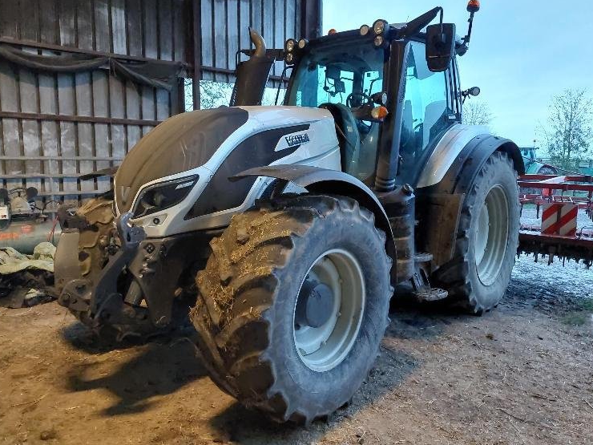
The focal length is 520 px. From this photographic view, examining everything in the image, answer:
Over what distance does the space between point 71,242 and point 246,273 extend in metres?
1.22

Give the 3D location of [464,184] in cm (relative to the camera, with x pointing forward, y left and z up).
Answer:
(396, -127, 28)

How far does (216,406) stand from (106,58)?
7.22 m

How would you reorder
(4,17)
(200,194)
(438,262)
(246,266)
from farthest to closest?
(4,17) > (438,262) > (200,194) > (246,266)

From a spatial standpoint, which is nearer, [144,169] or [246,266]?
[246,266]

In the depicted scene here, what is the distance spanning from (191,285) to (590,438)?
6.95ft

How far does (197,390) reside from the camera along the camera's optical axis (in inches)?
117

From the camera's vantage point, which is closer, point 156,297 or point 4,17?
point 156,297

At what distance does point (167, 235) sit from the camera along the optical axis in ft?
8.57

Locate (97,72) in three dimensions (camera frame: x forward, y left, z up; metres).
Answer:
(8.57, 3.25, 2.45)

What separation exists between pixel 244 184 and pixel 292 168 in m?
0.37

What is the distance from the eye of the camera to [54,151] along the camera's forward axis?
825cm

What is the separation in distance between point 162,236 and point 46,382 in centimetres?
135

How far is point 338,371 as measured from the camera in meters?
2.69

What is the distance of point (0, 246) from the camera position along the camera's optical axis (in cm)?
558

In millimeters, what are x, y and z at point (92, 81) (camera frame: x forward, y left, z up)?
(8548, 3323, 2298)

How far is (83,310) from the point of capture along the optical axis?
257 centimetres

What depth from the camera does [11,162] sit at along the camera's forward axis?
7910mm

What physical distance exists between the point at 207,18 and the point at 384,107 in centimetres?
711

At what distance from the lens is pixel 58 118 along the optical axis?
822 centimetres

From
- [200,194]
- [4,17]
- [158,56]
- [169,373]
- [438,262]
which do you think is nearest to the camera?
[200,194]

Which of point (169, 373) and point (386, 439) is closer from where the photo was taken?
point (386, 439)

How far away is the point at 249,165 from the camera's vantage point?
9.46ft
